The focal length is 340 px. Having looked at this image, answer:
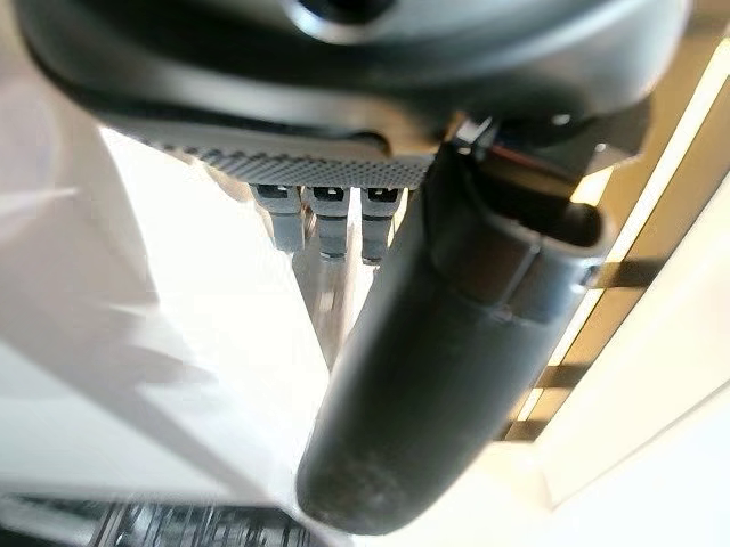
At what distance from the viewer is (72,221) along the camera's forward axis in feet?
0.35

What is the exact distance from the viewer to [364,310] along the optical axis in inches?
2.61

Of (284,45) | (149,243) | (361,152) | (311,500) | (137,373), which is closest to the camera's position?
(284,45)

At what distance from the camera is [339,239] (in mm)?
152

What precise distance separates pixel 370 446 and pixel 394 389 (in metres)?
0.02

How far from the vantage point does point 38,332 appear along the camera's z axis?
16.0cm

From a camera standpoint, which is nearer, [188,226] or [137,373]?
[188,226]

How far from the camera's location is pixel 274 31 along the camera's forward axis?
3.9cm

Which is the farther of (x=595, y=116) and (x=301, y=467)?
(x=301, y=467)

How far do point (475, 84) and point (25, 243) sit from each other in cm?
14.7

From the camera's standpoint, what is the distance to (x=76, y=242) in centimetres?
11.4

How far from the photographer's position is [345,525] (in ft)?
0.28

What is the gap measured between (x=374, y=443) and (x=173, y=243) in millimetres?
102

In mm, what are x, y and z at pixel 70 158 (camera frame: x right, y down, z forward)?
(-83, -34, 93)

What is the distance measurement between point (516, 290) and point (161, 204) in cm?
11.2

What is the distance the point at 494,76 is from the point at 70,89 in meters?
0.06

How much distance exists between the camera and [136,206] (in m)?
0.11

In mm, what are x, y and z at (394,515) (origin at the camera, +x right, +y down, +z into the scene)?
(3, 52, 79)

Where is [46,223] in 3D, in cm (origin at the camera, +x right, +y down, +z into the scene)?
(-10.4, -2.0, 10.8)

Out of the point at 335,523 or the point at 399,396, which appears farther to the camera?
the point at 335,523

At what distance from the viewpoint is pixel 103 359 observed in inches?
6.91

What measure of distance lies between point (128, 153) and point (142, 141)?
44 mm

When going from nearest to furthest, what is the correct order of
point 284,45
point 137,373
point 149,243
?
point 284,45 < point 149,243 < point 137,373
